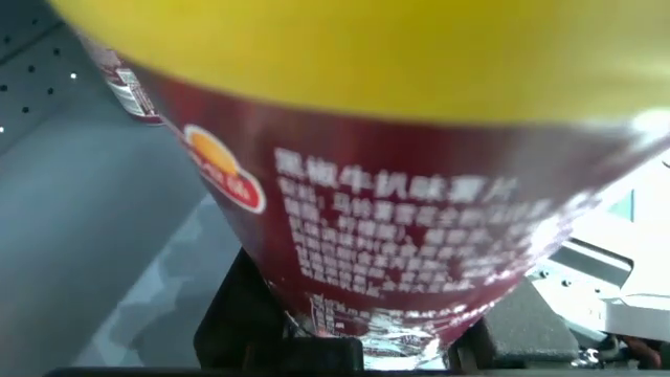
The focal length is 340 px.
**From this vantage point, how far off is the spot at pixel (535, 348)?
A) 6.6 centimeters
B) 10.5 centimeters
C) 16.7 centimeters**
A)

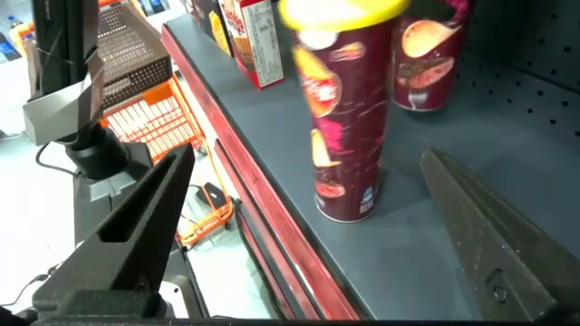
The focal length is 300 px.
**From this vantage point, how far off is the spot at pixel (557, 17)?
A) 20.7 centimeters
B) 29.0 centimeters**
B)

